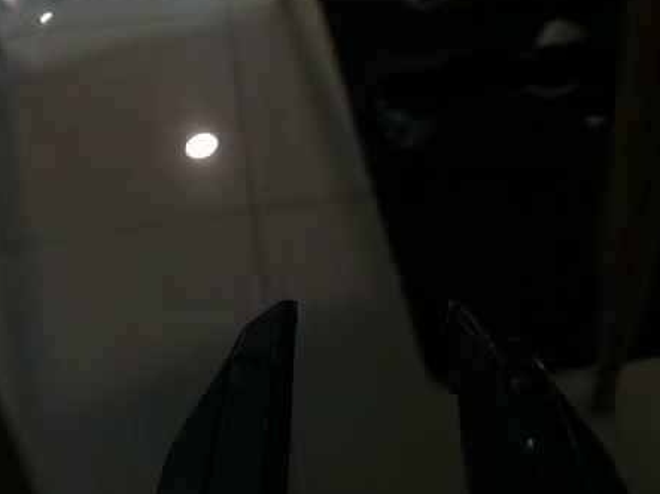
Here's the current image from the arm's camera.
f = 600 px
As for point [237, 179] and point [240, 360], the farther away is point [237, 179].
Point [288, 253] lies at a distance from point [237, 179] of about 18 cm.
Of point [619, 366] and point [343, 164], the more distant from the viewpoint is point [343, 164].
